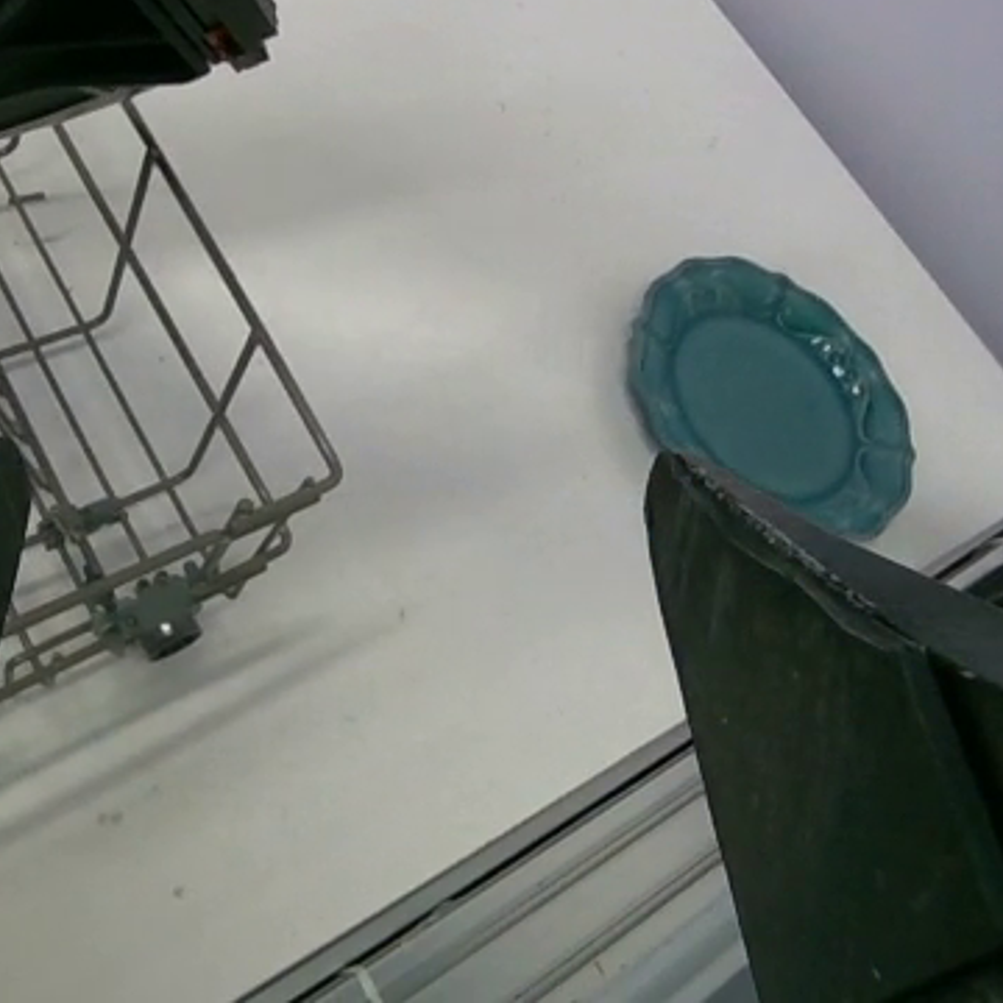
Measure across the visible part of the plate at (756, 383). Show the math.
True span ≈ 20.0 cm
Edges: (640, 321), (912, 455)
Span in pixels = √((912 − 640)² + (455 − 321)²) = 303 px
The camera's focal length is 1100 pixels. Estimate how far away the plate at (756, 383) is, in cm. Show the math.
Depth = focal length × true span ÷ span in pixels = 1100 × 20.0 ÷ 303 = 72.6 cm
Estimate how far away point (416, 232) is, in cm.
67.8
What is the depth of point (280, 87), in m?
0.704
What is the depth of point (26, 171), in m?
0.599
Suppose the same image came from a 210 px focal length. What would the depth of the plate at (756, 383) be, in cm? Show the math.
Depth = focal length × true span ÷ span in pixels = 210 × 20.0 ÷ 303 = 13.9 cm
